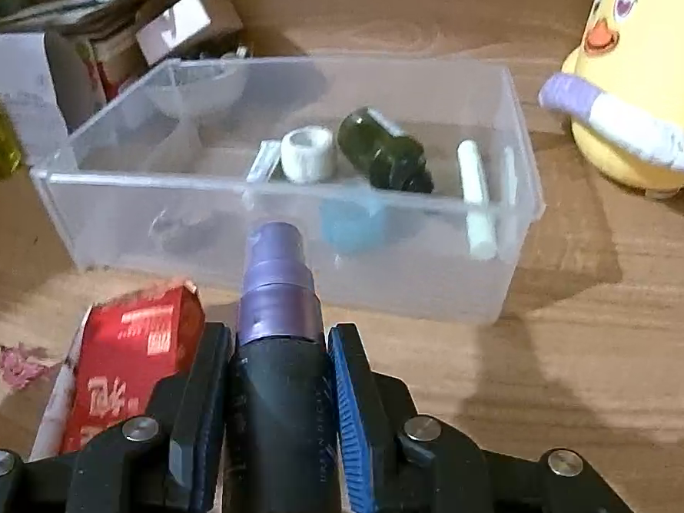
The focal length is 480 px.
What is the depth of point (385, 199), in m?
0.18
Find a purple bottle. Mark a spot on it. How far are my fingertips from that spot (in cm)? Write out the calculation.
Where the fingertips would meet: pixel (278, 354), depth: about 12.9 cm
Purple bottle: pixel (281, 473), depth: about 8.1 cm
Forward = object depth - fingertip depth = 8.1 - 12.9 = -4.8 cm
Right of the fingertips: about 0.0 cm
Down from the fingertips: about 1.1 cm
Total distance = sqrt(forward^2 + right^2 + down^2) = sqrt((-4.8)^2 + 0.0^2 + 1.1^2) = 4.9 cm
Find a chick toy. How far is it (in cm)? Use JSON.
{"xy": [657, 74], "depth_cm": 19.7}
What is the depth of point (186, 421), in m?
0.08
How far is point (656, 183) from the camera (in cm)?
23.2
